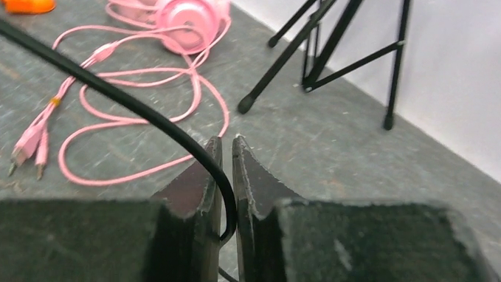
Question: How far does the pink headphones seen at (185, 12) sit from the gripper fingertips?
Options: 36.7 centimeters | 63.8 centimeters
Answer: 36.7 centimeters

